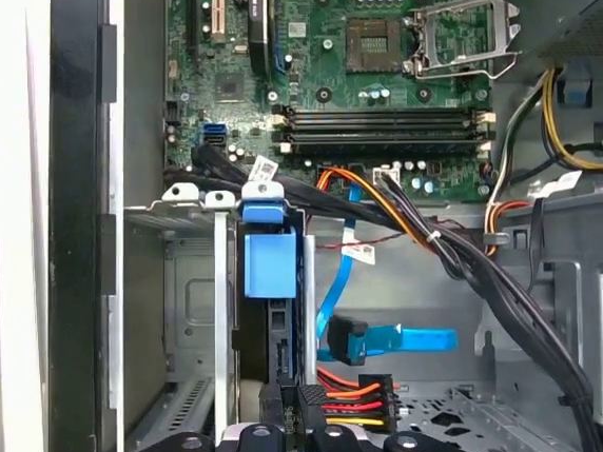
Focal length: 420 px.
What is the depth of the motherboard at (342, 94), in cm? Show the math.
True size ≈ 24.1 cm
Endpoints: (168, 94), (490, 94)
Size in the image = 490 − 168 = 322 px
Depth = focal length × true size / size in the image = 420 × 24.1 / 322 = 31.4 cm
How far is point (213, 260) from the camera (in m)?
0.327
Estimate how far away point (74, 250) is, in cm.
15.7
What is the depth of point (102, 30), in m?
0.163
